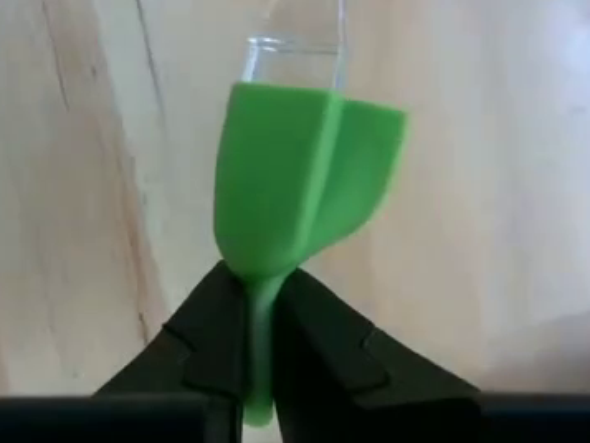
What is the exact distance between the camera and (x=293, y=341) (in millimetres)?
81

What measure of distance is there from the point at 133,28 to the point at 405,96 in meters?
0.075

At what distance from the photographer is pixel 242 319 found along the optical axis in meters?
0.080

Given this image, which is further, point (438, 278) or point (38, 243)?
point (438, 278)

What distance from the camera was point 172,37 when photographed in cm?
13.1

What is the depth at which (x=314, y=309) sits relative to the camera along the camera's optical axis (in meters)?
0.084

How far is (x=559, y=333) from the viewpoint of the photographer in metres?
0.176

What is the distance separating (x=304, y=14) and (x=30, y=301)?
0.102 meters

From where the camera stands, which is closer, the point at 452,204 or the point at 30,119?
the point at 30,119

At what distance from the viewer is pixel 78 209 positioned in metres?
0.129

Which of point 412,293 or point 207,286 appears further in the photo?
point 412,293

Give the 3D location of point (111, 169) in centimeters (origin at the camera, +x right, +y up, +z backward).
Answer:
(-4.6, 1.3, -13.0)

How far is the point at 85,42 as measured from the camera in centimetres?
12.4

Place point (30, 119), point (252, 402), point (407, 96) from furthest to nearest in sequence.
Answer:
point (407, 96) → point (30, 119) → point (252, 402)

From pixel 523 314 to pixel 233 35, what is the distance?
116 millimetres

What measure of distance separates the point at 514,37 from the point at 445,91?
2.6 centimetres

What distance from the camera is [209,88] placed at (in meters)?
0.135

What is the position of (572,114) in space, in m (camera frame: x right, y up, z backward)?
(0.080, 0.031, -0.169)

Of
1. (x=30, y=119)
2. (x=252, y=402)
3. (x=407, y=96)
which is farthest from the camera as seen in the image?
(x=407, y=96)

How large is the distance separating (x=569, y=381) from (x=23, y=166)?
0.170 m

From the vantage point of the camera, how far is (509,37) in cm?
16.0

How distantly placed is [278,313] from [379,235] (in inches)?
2.82

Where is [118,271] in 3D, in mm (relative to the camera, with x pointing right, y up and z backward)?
(-45, -13, -133)
